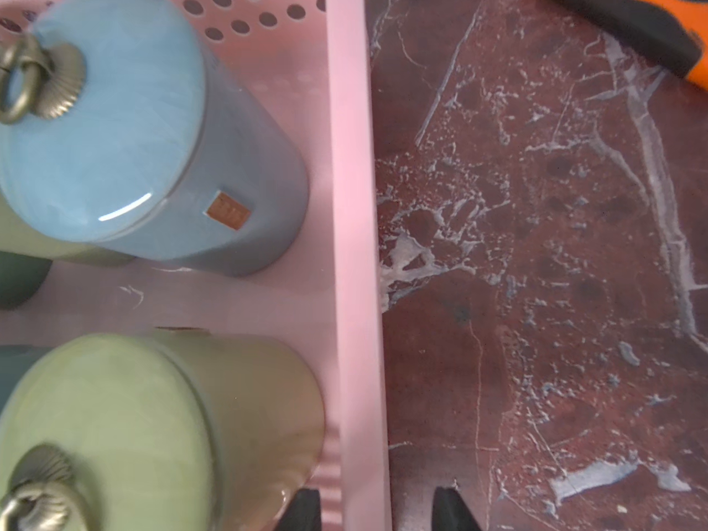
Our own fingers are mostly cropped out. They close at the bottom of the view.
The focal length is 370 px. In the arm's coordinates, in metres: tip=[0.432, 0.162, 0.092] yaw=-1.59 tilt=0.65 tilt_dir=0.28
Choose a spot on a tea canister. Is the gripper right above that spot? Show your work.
Tea canister: at (145, 160)
Going straight down, the gripper lands at: (375, 507)
Gap right in the image ≈ -0.063 m
Gap up in the image ≈ 0.086 m
Image right, in the arm's axes = (cos(yaw), sin(yaw)) = (cos(-1.59), sin(-1.59)) = (-0.019, -1.000)
Image up, in the arm's axes = (-sin(yaw), cos(yaw)) = (1.000, -0.019)
Move = gap right × image right + gap up × image up = -0.063 × (-0.019, -1.000) + 0.086 × (1.000, -0.019) = (0.087, 0.061) m
Goal = tip + move = (0.432, 0.162) + (0.087, 0.061) = (0.519, 0.223) m
Length of the move = √(0.087² + 0.061²) = 0.106 m
Lined up (within 0.02 m)? 0.106 ≥ 0.02, so no
